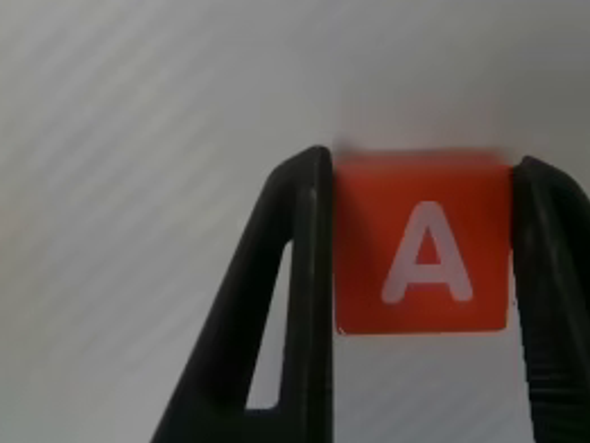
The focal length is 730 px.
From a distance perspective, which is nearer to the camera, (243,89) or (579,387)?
(579,387)

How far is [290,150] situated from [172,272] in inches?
1.28

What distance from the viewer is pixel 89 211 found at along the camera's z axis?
0.450 ft

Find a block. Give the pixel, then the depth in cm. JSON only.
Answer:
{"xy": [423, 245], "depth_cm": 12.0}

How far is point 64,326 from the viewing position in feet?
0.474

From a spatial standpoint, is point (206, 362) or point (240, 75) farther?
point (240, 75)

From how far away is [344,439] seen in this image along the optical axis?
5.93 inches

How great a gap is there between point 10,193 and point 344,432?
0.261 feet

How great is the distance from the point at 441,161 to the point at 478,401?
0.055m

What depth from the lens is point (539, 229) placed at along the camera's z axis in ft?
0.331

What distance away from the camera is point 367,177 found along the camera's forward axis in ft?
0.388

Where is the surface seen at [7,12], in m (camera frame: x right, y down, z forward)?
(-0.048, -0.035, 0.127)

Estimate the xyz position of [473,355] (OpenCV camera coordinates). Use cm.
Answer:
(3.6, 2.7, 14.4)

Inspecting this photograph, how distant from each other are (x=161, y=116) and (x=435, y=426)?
0.270 feet

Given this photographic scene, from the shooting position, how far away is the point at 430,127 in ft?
0.428

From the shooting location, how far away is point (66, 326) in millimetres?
144

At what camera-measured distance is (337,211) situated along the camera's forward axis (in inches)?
4.72

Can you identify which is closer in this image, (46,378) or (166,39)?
(166,39)
